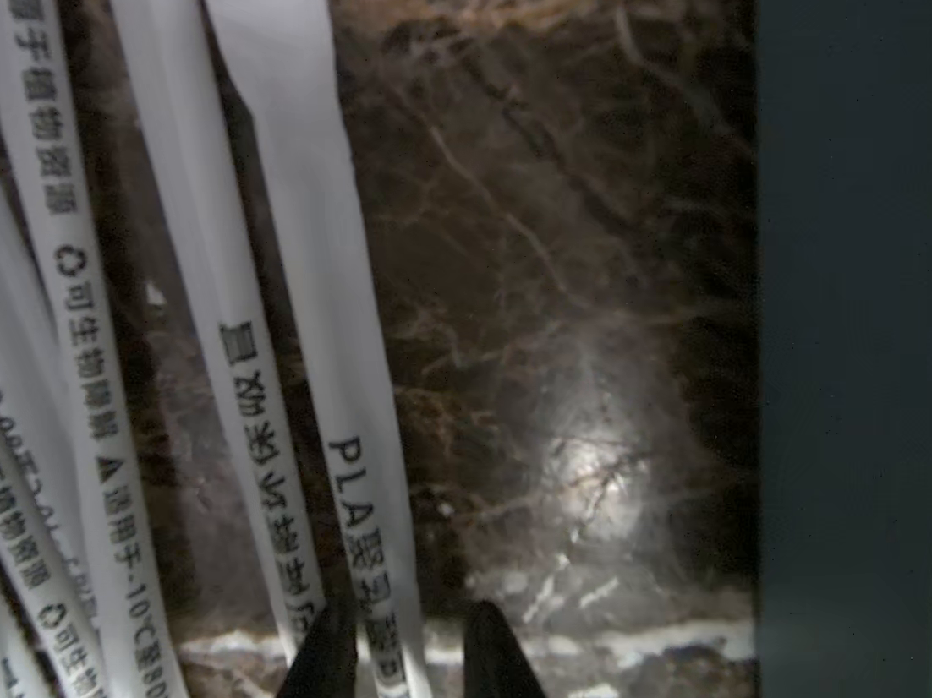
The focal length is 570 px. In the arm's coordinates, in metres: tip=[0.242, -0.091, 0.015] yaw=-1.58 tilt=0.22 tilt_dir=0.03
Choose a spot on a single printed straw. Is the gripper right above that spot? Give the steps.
Single printed straw: pixel (357, 479)
Where the gripper would land: (399, 620)
Gap right in the picture ≈ -0.006 m
Gap up in the picture ≈ 0.025 m
Picture right, in the arm's axes = (cos(yaw), sin(yaw)) = (cos(-1.58), sin(-1.58)) = (-0.009, -1.000)
Picture up, in the arm's axes = (-sin(yaw), cos(yaw)) = (1.000, -0.009)
Move = gap right * picture right + gap up * picture up = -0.006 * (-0.009, -1.000) + 0.025 * (1.000, -0.009) = (0.025, 0.006) m
Goal = tip + move = (0.242, -0.091) + (0.025, 0.006) = (0.267, -0.085) m
Distance to move = sqrt(0.025^2 + 0.006^2) = 0.026 m
Lined up (within 0.02 m)? 0.026 >= 0.02, so no
